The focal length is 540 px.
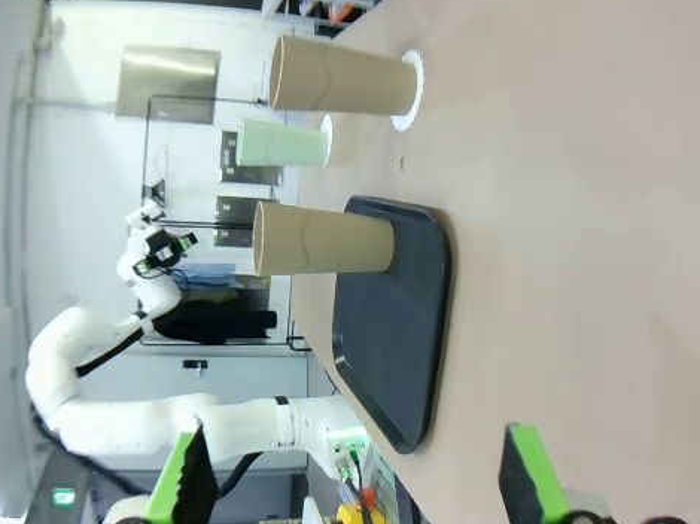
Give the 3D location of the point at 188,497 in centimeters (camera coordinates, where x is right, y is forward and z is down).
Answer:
(-3.7, 11.2, 5.4)

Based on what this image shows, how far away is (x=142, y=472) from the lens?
4303 millimetres

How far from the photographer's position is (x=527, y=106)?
0.390m

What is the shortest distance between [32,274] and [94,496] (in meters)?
2.213

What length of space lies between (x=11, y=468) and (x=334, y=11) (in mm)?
4227

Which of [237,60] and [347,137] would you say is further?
[237,60]

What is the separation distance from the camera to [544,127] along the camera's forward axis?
1.213ft

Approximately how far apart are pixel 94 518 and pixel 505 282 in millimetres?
5301

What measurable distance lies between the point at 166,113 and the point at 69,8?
4.048 feet

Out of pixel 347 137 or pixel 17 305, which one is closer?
pixel 347 137

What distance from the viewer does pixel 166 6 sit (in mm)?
3806

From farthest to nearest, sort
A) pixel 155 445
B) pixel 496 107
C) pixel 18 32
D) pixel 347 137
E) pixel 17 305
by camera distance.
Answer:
1. pixel 17 305
2. pixel 18 32
3. pixel 155 445
4. pixel 347 137
5. pixel 496 107

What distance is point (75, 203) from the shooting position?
3864 millimetres

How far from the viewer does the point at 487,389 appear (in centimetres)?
42.7

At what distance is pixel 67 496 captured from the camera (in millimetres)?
4206

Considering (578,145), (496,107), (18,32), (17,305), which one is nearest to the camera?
(578,145)

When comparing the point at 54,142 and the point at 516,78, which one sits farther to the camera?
the point at 54,142

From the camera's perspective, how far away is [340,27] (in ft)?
11.115

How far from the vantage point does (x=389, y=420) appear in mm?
609

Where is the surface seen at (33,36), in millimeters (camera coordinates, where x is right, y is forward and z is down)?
(-2376, 3348, -1742)

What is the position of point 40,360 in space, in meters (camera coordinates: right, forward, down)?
(-0.643, 0.983, 0.199)

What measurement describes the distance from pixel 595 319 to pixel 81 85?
14.168ft

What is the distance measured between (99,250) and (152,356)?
994 millimetres
